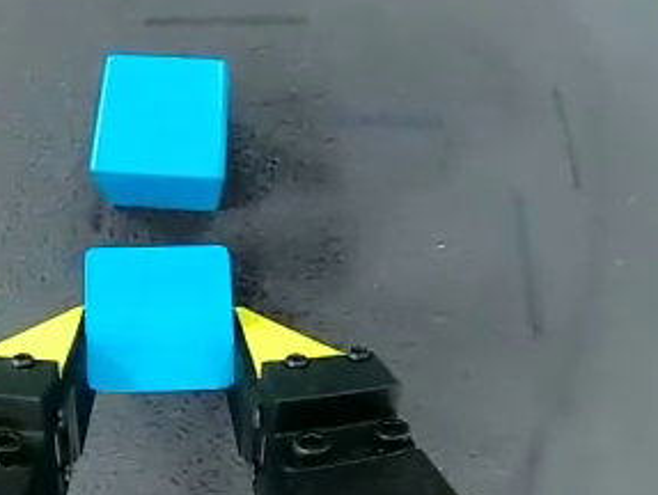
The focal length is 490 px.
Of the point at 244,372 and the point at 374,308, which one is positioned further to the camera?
the point at 374,308

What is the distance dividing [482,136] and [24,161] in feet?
0.475

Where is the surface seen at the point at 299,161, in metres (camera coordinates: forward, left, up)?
(0.137, 0.008, 0.024)

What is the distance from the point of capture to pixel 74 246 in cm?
11.6

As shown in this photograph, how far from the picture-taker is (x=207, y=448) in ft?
0.385

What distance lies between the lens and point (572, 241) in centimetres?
15.8

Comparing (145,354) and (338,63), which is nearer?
(145,354)

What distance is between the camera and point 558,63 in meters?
0.174

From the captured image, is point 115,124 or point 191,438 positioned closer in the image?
point 115,124

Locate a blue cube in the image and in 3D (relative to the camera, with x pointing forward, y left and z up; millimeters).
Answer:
(159, 301), at (93, 33, -11)

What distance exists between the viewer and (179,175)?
9.9 centimetres

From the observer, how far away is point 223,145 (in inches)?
4.02

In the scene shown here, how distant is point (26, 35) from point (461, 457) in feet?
0.627

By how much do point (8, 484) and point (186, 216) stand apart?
0.088 metres

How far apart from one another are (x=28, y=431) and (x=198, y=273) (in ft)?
0.155

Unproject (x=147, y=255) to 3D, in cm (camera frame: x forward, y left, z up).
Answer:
(9.4, 3.6, -0.2)

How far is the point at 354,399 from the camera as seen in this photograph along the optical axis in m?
0.076

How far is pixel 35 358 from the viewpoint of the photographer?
72 millimetres
